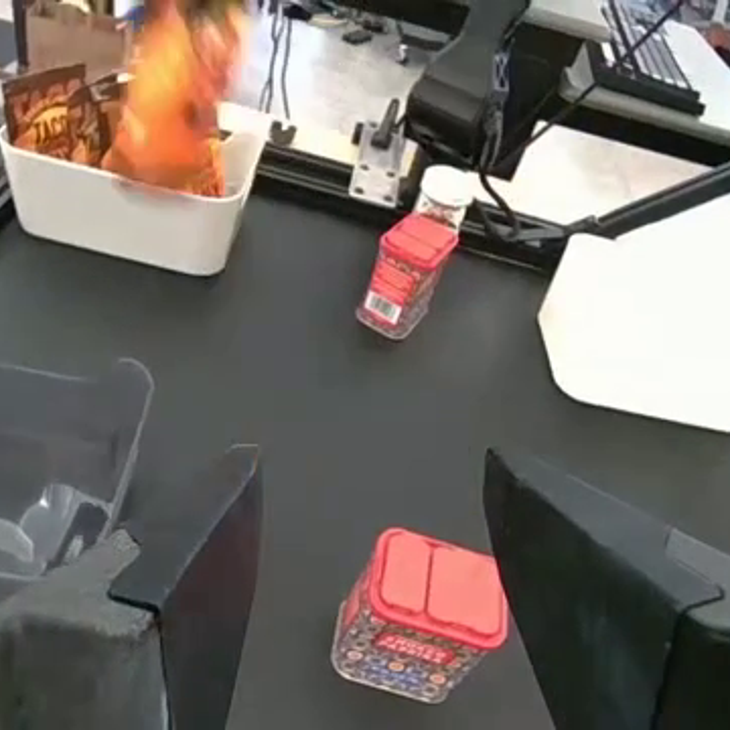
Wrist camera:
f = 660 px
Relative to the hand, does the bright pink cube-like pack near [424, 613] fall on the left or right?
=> My answer: right.
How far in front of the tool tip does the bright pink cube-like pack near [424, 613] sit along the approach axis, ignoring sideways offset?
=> It's 14.9 centimetres.
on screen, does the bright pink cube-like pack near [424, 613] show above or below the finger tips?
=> In the shot, the bright pink cube-like pack near [424, 613] is below the finger tips.
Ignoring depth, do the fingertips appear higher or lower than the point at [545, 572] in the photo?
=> In the photo, the fingertips appear higher than the point at [545, 572].
